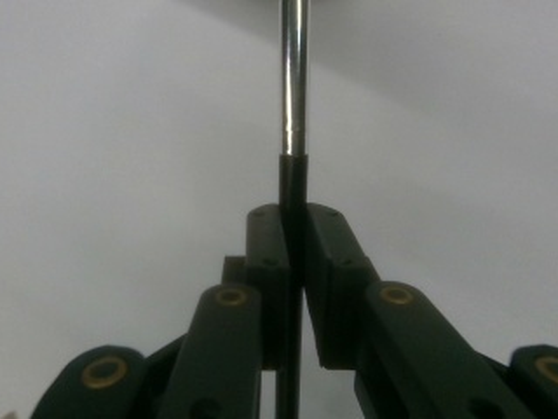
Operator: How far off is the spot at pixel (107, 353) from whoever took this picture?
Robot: 0.058 metres or so.
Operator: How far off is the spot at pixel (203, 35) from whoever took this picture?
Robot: 0.182 metres or so.
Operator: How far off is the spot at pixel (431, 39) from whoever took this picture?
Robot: 0.175 metres or so.
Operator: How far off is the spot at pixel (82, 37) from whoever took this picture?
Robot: 0.185 metres or so.
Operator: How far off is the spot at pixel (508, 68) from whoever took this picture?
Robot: 0.172 metres or so.
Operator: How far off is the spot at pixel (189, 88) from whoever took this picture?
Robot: 0.178 metres or so.
